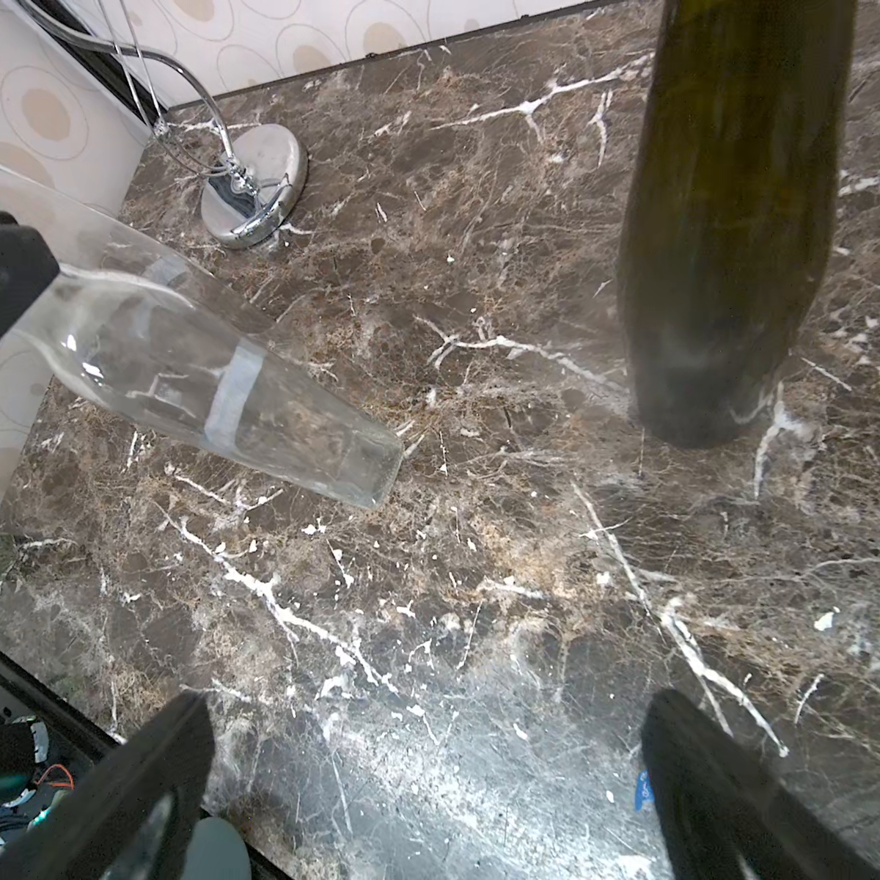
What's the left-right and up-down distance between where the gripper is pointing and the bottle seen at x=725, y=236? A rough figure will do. 87 mm to the right / 72 mm up
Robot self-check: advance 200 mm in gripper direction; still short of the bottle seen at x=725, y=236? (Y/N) N
